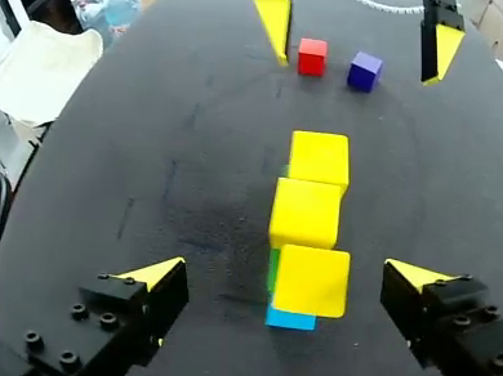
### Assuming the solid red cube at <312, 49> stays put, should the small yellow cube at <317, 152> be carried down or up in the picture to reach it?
Up.

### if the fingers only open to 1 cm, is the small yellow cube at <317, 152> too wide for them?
Yep.

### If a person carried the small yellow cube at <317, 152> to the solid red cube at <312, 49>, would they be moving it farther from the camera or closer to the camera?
Farther.

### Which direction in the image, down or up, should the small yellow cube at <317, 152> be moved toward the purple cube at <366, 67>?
Up.

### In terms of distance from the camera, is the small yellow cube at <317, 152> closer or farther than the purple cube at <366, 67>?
Closer.

